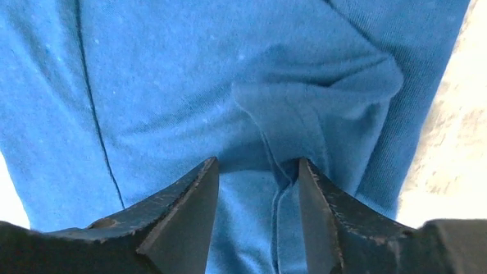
the blue cloth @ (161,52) horizontal side vs hand = left
camera range to the blue cloth (cm) = 14
